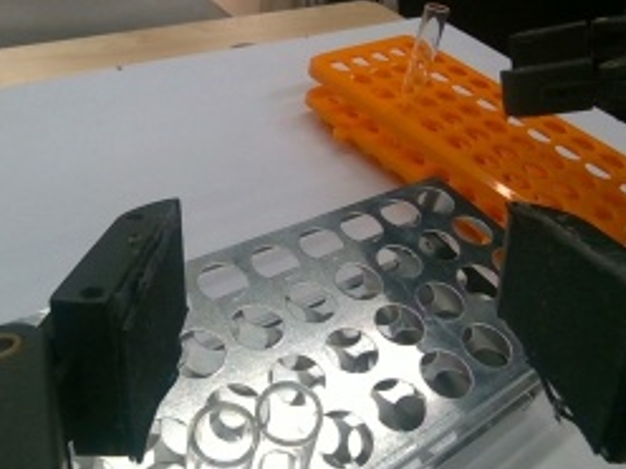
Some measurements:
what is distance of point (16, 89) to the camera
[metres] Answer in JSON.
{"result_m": 0.394}

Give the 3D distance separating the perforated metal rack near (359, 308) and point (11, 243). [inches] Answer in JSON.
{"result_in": 7.9}

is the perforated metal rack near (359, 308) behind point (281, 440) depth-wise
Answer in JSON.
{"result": true}

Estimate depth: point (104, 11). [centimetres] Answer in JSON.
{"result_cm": 203.3}

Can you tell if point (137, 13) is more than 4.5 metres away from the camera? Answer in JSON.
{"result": false}

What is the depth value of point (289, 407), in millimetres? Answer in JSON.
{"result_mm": 169}

